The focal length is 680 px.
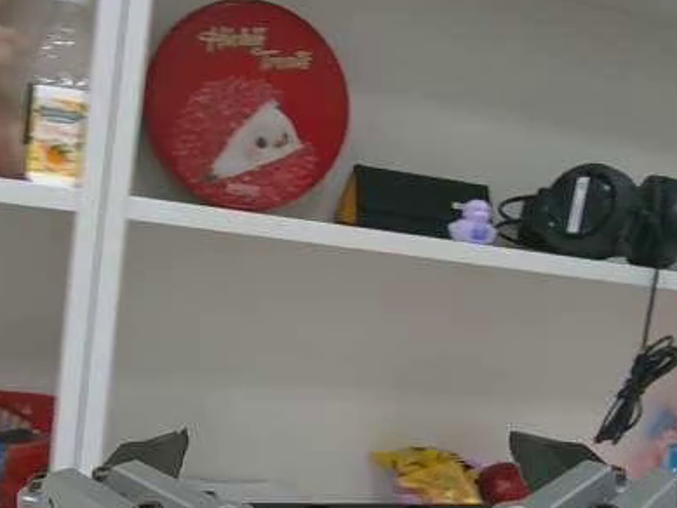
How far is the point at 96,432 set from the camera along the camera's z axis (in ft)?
1.77

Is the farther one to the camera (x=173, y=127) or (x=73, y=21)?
(x=173, y=127)

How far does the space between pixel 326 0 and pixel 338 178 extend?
204mm

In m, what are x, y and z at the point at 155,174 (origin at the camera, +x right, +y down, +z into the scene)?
(-0.199, -0.086, 0.743)

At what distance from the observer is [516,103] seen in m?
0.89

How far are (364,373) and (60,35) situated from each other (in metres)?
0.52

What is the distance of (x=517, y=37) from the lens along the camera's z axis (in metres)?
0.88

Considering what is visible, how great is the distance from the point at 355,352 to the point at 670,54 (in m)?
0.59

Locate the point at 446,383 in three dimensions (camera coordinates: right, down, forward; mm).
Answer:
(143, 172, 899)

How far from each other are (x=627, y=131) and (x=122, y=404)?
0.75m

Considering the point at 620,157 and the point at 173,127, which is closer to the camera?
the point at 173,127

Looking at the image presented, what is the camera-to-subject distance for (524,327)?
0.93 metres

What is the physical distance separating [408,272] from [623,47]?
1.378 feet

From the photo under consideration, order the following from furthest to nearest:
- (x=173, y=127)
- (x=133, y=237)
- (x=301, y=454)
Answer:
(x=301, y=454) → (x=133, y=237) → (x=173, y=127)

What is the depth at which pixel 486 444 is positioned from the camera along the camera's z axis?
36.43 inches

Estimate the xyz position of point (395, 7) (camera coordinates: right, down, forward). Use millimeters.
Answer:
(68, -293, 829)

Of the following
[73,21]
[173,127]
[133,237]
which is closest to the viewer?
[73,21]

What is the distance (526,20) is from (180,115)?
465mm

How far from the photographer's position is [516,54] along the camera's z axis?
881 millimetres

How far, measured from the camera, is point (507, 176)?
89.6 cm

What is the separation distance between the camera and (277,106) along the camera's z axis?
72.4 centimetres

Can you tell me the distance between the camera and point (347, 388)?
85.9 cm
